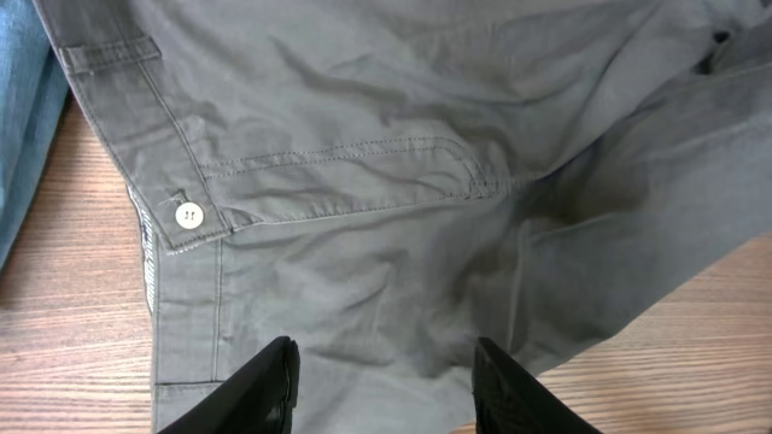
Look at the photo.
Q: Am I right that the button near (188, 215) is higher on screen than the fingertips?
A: yes
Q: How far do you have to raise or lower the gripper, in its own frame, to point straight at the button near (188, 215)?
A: down by 0.028 m
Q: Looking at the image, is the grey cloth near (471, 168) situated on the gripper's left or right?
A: right
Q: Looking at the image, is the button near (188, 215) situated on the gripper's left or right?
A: left
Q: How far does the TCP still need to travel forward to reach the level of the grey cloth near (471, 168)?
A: 0.186 m
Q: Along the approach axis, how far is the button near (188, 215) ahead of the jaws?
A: 0.136 m
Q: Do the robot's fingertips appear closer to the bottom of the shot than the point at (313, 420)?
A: no
